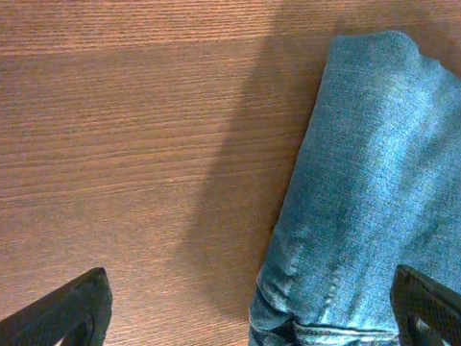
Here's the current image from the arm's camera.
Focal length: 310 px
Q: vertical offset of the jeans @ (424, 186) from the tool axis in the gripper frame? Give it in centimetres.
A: Down 2.5 centimetres
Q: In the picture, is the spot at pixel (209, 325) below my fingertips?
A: Yes
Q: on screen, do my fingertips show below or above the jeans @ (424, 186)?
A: Below
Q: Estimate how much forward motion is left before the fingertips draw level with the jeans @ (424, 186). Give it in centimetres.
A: 10.9 centimetres
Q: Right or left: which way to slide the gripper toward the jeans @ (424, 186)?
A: Right
